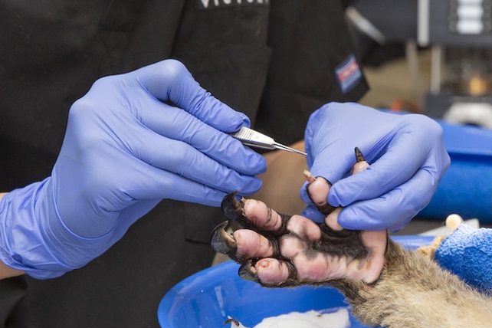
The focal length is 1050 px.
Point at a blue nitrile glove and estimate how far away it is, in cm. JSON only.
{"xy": [386, 156], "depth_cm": 72.3}
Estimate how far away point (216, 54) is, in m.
0.886
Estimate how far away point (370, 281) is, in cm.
73.5
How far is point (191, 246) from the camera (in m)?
0.887
